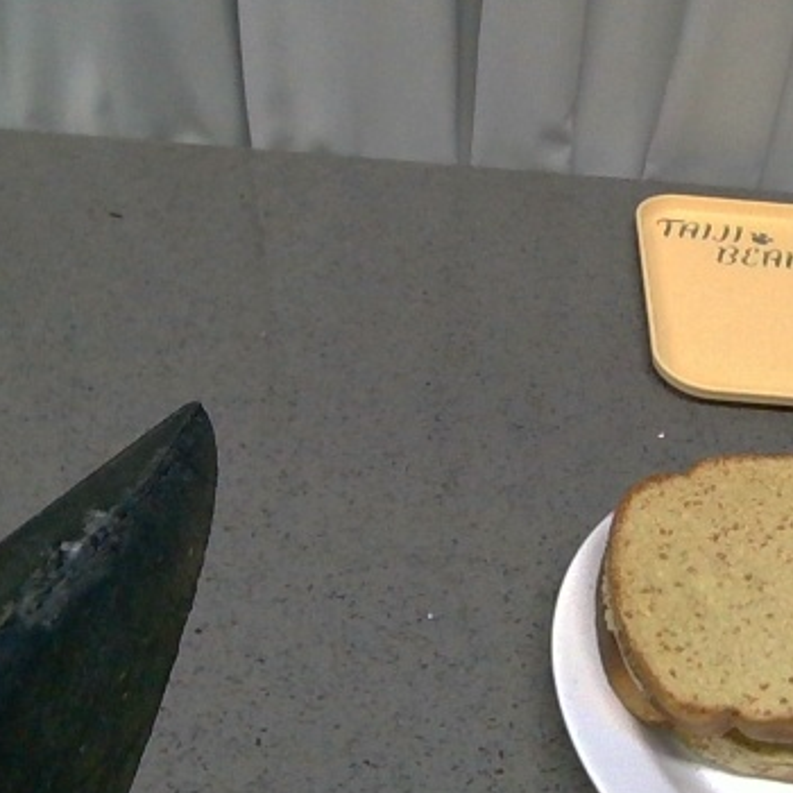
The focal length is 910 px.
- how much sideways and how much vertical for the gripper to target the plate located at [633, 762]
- That's 3.5 centimeters right and 24.1 centimeters down.
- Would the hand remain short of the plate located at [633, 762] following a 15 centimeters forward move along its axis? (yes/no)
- no
